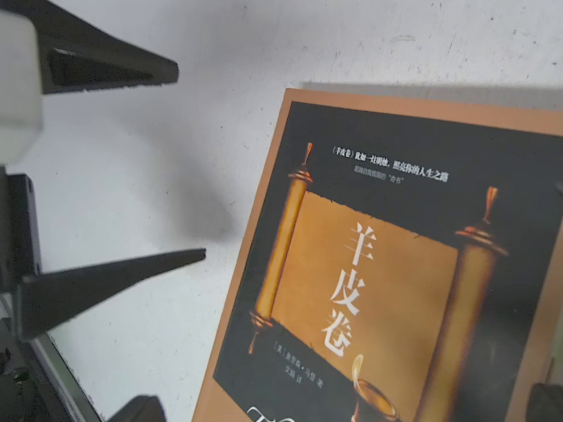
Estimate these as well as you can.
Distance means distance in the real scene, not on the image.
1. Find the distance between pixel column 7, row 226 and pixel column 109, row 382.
about 0.161 meters
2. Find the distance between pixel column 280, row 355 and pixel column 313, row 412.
about 0.026 meters
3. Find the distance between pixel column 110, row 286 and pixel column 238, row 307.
about 0.060 meters
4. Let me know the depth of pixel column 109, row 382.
about 0.286 meters
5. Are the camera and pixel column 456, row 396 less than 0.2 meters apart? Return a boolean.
true
